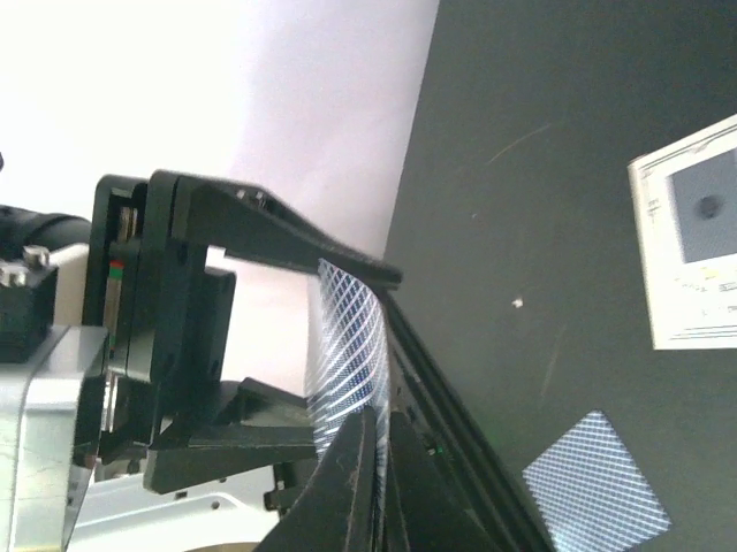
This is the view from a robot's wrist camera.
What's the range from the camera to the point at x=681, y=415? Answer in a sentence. The depth is 21 centimeters.
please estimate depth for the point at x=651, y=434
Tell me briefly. 22 centimeters or so.
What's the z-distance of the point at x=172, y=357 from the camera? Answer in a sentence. The depth is 16 centimeters.
